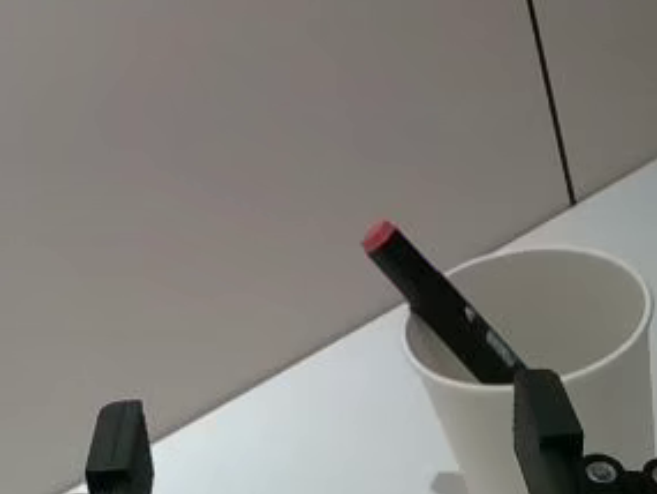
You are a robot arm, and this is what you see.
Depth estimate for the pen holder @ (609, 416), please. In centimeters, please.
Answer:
30.7
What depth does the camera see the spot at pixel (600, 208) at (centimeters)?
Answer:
60.5
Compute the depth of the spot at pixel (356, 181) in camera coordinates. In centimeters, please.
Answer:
53.2
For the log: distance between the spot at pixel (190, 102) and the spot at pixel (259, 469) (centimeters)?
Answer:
18.9
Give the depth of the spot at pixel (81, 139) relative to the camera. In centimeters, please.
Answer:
44.7
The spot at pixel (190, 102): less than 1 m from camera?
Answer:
Yes
